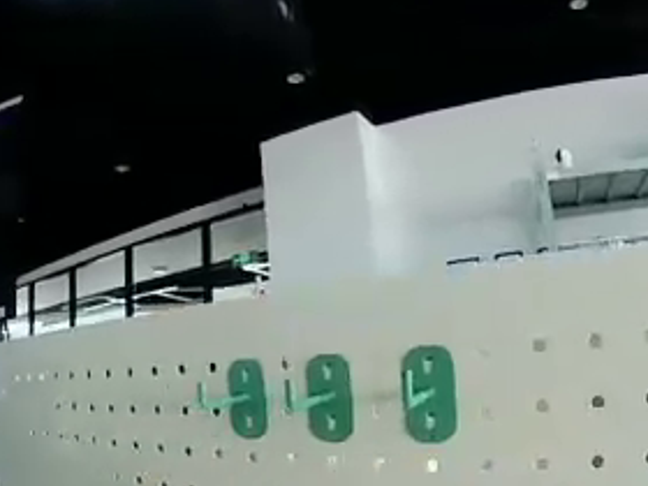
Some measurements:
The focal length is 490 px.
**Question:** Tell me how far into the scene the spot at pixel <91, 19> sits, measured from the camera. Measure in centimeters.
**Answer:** 210.8 centimeters

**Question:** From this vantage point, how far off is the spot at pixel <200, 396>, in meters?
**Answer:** 0.267 meters

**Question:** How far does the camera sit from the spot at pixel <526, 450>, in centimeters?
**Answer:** 18.8 centimeters

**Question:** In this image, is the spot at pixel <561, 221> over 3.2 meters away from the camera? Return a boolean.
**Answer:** False

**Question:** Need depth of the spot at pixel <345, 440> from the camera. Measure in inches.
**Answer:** 9.0 inches

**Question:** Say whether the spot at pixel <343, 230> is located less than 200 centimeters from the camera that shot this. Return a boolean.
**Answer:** False

